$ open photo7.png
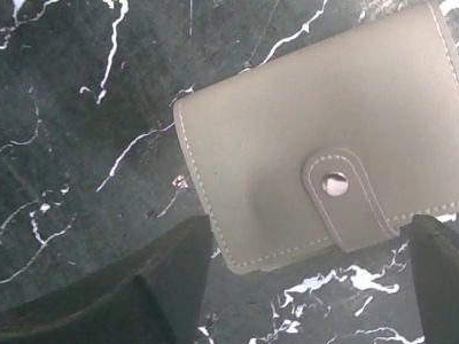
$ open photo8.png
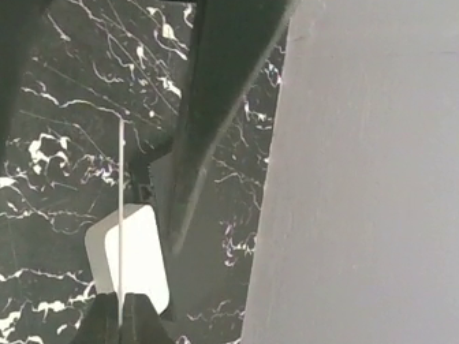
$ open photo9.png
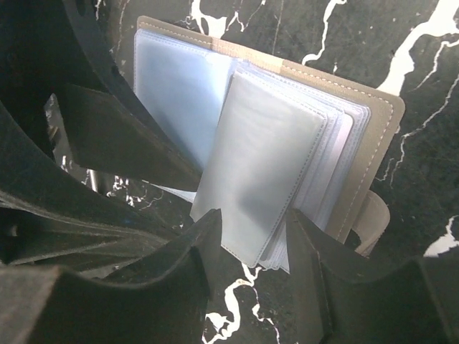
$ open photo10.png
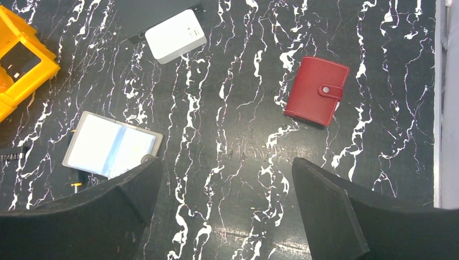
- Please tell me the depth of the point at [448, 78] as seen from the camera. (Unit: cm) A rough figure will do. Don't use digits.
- Thirty-seven centimetres
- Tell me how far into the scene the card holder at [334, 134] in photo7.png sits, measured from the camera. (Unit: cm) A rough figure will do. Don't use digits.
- Seventeen centimetres
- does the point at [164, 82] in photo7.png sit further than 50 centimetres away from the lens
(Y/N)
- N
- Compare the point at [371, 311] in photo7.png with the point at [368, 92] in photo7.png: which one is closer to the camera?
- The point at [368, 92] in photo7.png
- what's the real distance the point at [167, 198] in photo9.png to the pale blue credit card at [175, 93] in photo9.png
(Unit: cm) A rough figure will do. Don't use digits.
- Eight centimetres
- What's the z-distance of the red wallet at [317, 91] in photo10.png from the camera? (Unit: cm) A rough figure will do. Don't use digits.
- Thirty-eight centimetres
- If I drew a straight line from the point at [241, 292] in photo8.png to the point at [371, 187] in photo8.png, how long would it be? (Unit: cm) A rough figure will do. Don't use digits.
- Nineteen centimetres
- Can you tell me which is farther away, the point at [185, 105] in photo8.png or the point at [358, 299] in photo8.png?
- The point at [358, 299] in photo8.png
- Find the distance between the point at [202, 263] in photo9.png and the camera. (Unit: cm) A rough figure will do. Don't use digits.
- Ten centimetres
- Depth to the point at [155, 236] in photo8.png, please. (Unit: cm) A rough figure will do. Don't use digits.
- Fifty-two centimetres
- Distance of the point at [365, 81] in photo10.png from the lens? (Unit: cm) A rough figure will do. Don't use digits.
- Thirty-nine centimetres
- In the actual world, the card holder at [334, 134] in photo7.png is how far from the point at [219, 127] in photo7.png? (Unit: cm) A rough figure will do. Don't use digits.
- Four centimetres
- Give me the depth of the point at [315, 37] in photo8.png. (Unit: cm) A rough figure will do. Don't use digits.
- Seventy-nine centimetres
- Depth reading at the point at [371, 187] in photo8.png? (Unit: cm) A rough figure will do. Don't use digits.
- Seventy-one centimetres
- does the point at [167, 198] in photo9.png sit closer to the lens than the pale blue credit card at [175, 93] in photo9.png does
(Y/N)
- N
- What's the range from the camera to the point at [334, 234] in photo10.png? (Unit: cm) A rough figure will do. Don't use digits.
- Nine centimetres
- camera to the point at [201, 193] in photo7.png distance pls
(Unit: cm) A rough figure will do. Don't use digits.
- Nineteen centimetres
